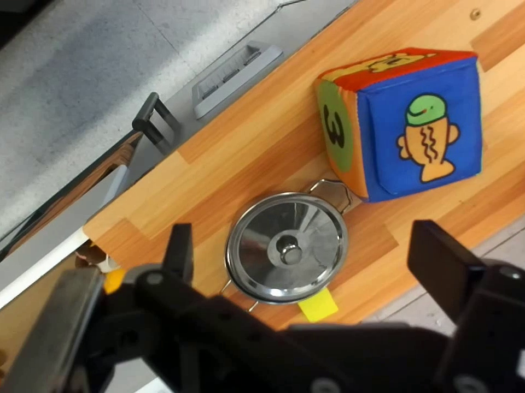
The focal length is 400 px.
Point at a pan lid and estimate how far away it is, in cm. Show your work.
Position in the image: (287, 238)
Endpoints: (226, 247), (346, 247)
Size in the image = 346 - 226 = 120 px
Physical size ≈ 9.9 cm
Distance = focal length × physical size / size in the image = 400 × 9.9 / 120 = 33.0 cm
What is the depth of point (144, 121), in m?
0.465
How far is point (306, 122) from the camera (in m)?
0.323
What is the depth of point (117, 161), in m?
0.586
